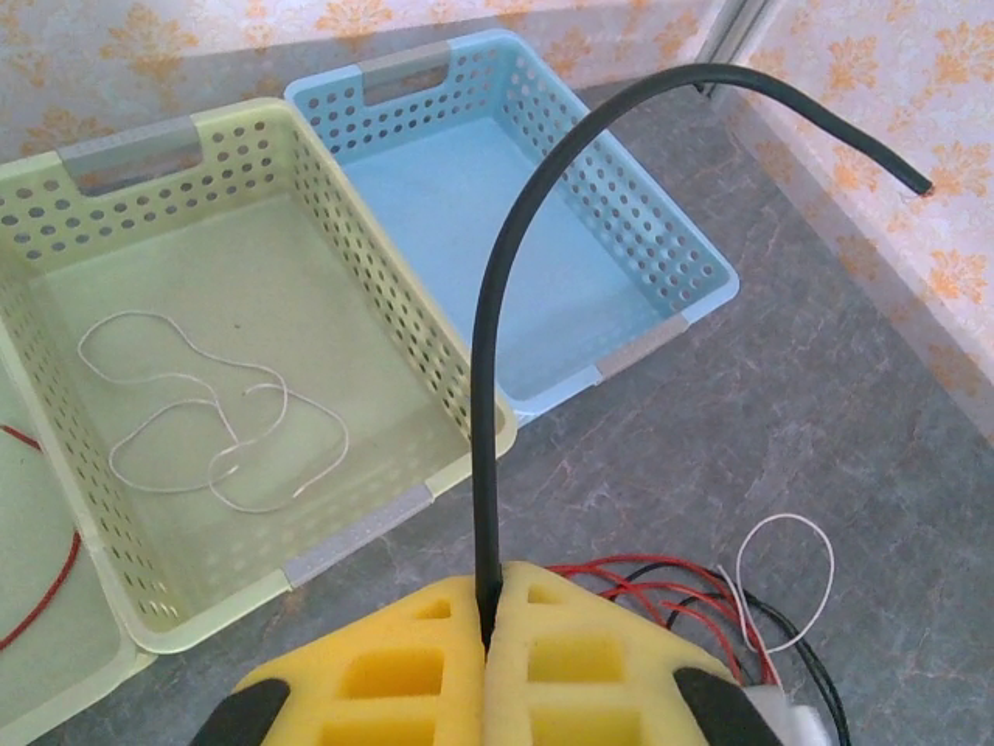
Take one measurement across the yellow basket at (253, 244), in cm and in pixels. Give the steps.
Real size ≈ 20.9 cm
Edges: (37, 433), (407, 266)
Apparent size = √((407 - 37)² + (433 - 266)²) = 406 px
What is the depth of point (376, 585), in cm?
37.0
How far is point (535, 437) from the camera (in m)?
0.435
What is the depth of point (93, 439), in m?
0.357
